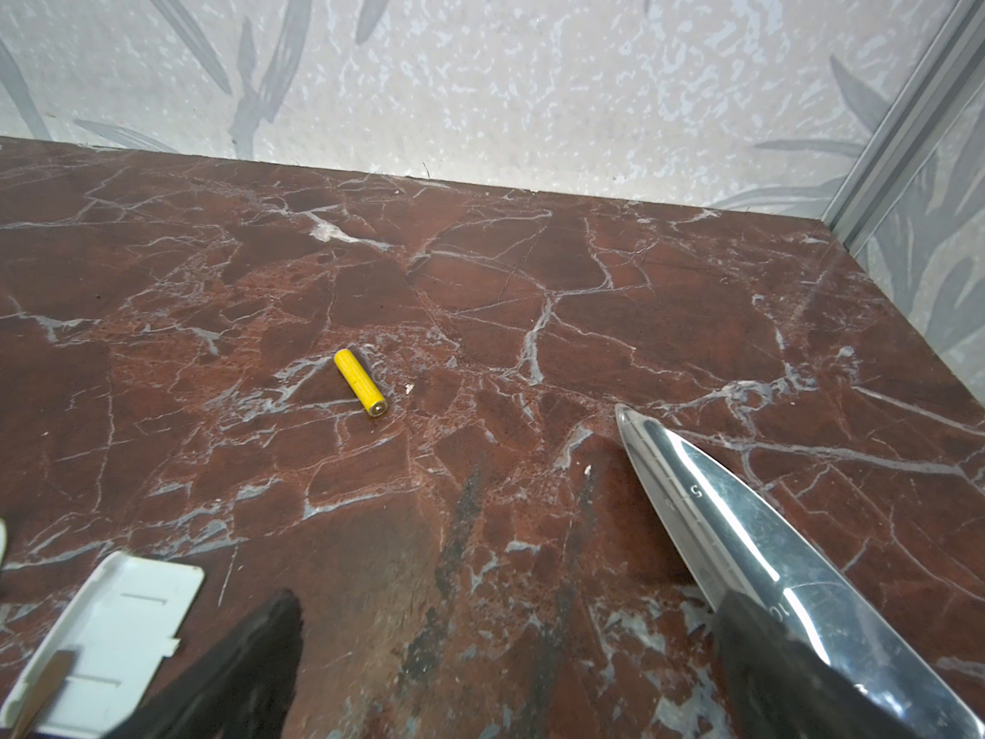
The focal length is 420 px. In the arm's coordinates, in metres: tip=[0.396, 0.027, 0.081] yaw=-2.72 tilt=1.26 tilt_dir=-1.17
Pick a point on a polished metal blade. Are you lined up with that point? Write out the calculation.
Polished metal blade: pixel (759, 531)
Where the gripper would land, going straight down: (485, 684)
Offset right in the picture ≈ 0.107 m
Offset up in the picture ≈ 0.043 m
Picture right, in the arm's axes = (cos(yaw), sin(yaw)) = (cos(-2.72), sin(-2.72)) = (-0.912, -0.409)
Picture up, in the arm's axes = (-sin(yaw), cos(yaw)) = (0.409, -0.912)
Move = offset right × picture right + offset up × picture up = 0.107 × (-0.912, -0.409) + 0.043 × (0.409, -0.912) = (-0.080, -0.083) m
Goal = tip + move = (0.396, 0.027) + (-0.080, -0.083) = (0.316, -0.056) m
Distance to move = √((-0.080)² + (-0.083)²) = 0.115 m
Lined up (within 0.02 m)? 0.115 ≥ 0.02, so no
